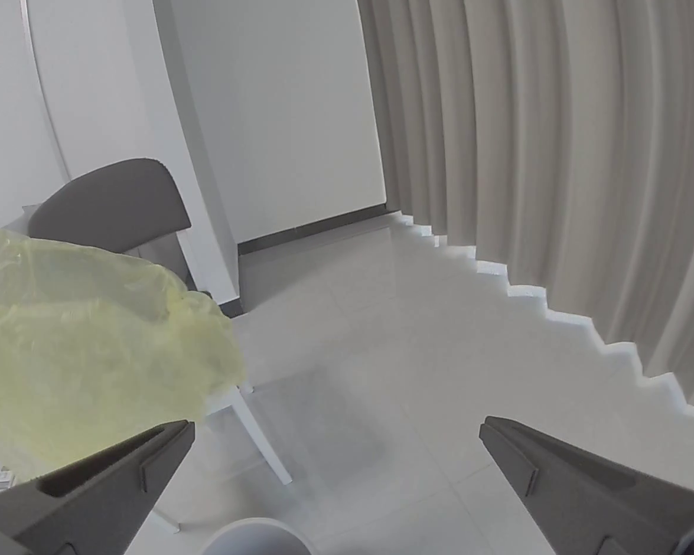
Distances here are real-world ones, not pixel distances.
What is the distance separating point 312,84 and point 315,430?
190.5 cm

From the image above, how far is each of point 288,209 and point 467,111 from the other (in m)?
1.281

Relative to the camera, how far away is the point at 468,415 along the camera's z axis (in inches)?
31.56

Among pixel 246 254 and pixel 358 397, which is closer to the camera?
pixel 358 397

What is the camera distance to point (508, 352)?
3.193 ft

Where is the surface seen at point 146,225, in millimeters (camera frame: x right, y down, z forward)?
(-482, -125, 644)

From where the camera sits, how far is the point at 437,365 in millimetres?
986

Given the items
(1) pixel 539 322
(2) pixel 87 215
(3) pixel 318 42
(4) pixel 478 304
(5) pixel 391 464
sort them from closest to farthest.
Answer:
1. (2) pixel 87 215
2. (5) pixel 391 464
3. (1) pixel 539 322
4. (4) pixel 478 304
5. (3) pixel 318 42

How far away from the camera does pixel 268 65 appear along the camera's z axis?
63.27 inches

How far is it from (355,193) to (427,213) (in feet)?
1.904

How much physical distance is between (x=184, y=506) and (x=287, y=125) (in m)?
1.972

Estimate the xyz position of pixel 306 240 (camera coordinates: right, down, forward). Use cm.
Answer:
(-28.5, -25.9, 211.9)

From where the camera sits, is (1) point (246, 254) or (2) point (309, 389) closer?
(2) point (309, 389)

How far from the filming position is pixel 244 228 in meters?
1.997

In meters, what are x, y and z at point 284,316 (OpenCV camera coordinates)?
(-0.284, 0.177, 1.381)

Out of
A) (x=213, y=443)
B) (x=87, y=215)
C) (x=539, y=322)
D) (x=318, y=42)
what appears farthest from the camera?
(x=318, y=42)

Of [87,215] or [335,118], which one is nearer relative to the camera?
[87,215]

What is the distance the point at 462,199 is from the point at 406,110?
619 millimetres

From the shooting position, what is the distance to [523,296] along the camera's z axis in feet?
3.980

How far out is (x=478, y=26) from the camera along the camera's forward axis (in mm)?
914

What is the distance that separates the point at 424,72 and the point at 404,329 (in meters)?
1.212

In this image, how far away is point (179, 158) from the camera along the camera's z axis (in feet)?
3.454

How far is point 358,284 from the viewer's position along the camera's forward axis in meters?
1.513
